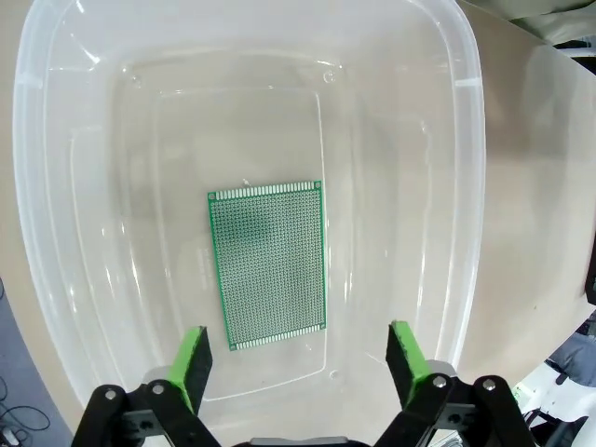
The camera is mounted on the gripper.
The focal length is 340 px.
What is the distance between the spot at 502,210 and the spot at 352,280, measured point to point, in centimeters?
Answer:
Around 21.0 cm
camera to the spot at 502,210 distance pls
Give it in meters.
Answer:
Around 0.334 m
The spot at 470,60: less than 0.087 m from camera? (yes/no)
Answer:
No
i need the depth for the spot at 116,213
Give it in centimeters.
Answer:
Around 18.8 cm
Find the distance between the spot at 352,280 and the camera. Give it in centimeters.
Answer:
Around 26.7 cm
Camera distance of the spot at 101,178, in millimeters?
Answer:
Around 178 mm
